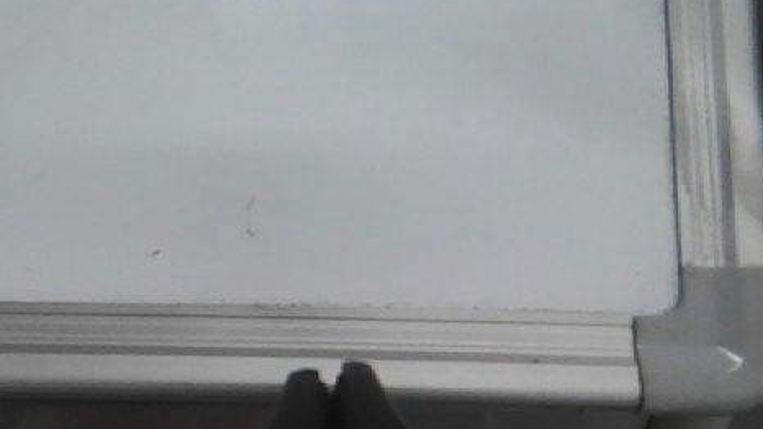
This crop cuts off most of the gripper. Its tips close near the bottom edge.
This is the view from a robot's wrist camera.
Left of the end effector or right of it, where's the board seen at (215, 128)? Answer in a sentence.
To grasp the board seen at (215, 128), the jaws have to slide left.

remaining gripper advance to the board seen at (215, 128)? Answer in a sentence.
Along where the gripper points, the separation between its tips and the board seen at (215, 128) is 8.7 cm.

